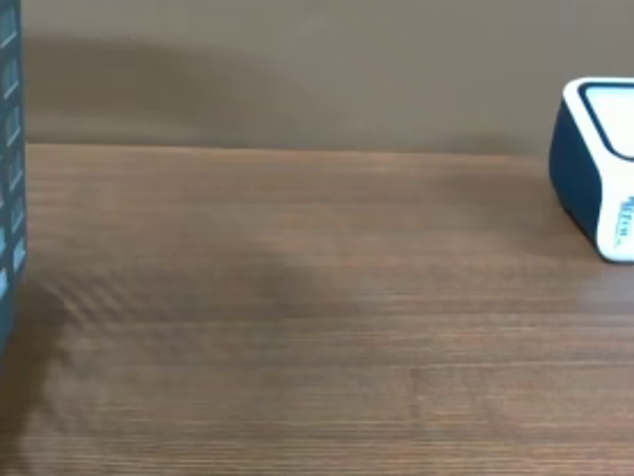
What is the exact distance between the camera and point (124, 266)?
45.6 centimetres

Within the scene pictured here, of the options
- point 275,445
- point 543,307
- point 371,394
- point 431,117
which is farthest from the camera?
point 431,117

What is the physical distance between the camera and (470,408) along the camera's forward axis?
36.7 centimetres

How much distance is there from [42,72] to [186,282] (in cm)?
25.9

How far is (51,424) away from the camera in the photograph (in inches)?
13.28

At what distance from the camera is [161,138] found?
0.625 meters

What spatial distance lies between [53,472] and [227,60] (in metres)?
0.375

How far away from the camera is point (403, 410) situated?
36.2 cm

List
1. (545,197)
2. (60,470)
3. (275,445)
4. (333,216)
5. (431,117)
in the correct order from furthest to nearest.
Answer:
(431,117), (545,197), (333,216), (275,445), (60,470)

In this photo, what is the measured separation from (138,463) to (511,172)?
404 millimetres

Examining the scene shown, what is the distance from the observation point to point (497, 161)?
631 millimetres

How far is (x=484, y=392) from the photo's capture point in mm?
378

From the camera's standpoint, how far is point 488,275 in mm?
473

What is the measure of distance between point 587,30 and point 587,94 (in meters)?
0.108

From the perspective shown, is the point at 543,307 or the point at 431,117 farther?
the point at 431,117

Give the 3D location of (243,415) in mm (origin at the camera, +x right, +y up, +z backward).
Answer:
(-35, -84, -352)

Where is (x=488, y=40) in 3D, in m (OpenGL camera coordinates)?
(0.137, 0.159, -0.601)

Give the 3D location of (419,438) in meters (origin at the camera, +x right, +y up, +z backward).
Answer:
(0.047, -0.092, -0.346)

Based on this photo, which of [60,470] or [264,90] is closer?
[60,470]

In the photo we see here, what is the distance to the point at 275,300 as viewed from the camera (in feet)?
1.424

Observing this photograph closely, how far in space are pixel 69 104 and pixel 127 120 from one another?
4.8 centimetres

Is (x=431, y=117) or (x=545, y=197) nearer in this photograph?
(x=545, y=197)

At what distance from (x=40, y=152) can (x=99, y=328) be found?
0.250 metres
